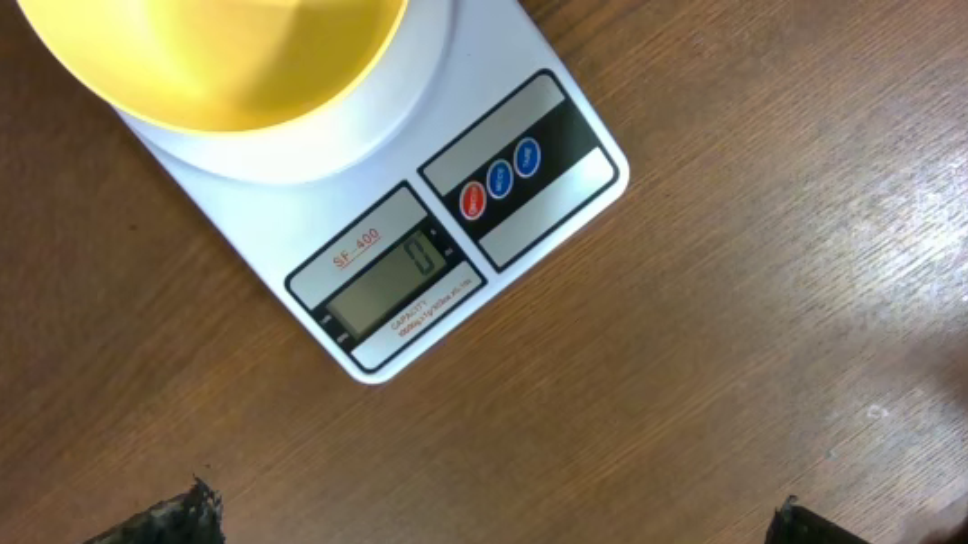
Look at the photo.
Query: check: width of the display < 0.9 centimeters? True or false?
Result: False
Query: From end to end, how long is the display, in cm? Tell me briefly.
Result: Best guess, 5.2 centimeters.
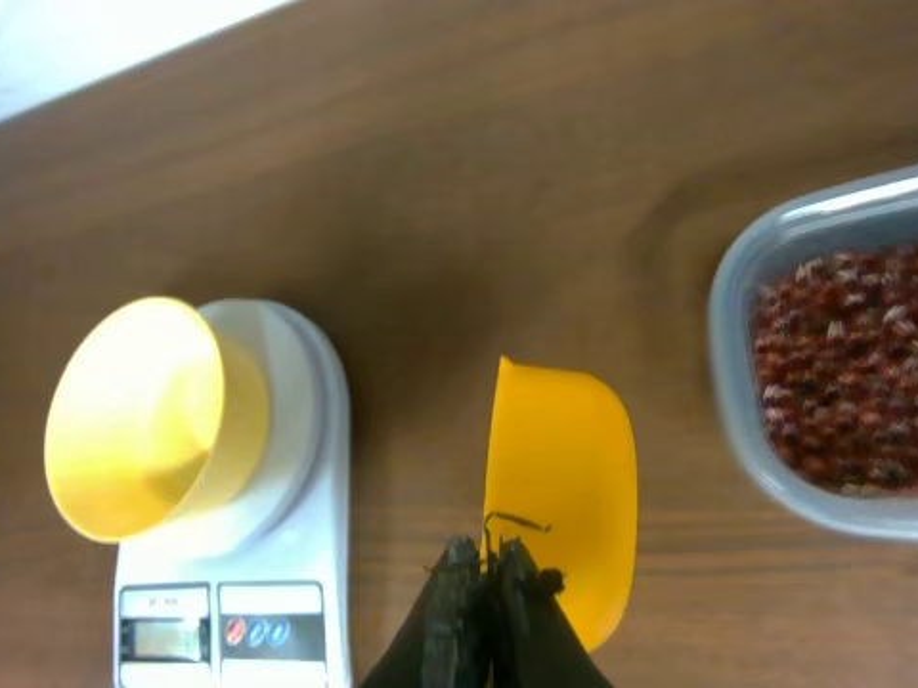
Query: check: width of the pale-yellow bowl located at [157, 430] < 27 centimeters? True or false?
Result: True
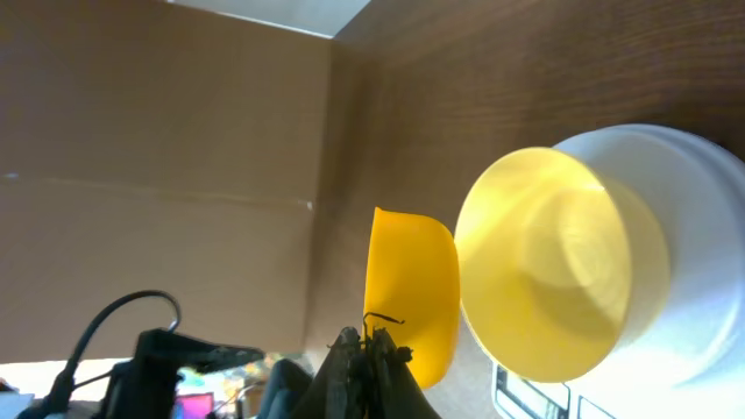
Query: check: width of the bowl located at [562, 249] < 6.7 centimeters? True or false?
Result: False
